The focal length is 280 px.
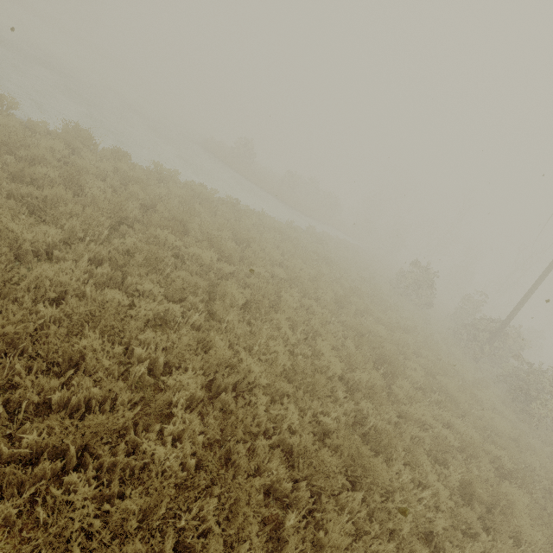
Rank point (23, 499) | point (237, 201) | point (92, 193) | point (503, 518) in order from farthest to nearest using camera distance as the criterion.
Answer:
point (237, 201)
point (92, 193)
point (503, 518)
point (23, 499)

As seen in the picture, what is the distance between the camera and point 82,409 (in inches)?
120

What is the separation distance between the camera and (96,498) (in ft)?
8.55

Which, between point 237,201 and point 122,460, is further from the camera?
point 237,201

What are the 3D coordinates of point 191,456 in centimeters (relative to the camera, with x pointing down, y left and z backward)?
(209, 99, -321)

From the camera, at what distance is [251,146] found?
2878 centimetres

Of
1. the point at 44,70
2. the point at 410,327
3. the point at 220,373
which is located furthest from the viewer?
the point at 44,70

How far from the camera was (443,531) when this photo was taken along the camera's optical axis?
4.32 m

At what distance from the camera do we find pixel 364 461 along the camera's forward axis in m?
4.28

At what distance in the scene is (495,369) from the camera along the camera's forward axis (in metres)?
15.0

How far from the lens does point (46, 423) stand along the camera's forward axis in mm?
2686

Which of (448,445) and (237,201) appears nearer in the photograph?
(448,445)

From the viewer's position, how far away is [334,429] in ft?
16.2

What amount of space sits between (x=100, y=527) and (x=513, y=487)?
8.32 m

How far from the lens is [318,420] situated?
204 inches

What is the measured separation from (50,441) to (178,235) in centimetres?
529

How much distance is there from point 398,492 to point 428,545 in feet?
3.89

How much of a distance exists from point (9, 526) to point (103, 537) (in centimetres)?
73

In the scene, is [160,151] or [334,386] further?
[160,151]

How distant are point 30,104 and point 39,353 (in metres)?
12.3

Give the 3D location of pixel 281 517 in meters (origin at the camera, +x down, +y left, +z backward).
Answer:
(3.05, -0.06, -3.50)

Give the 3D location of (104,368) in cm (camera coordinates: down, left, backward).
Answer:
(111, 207, -332)
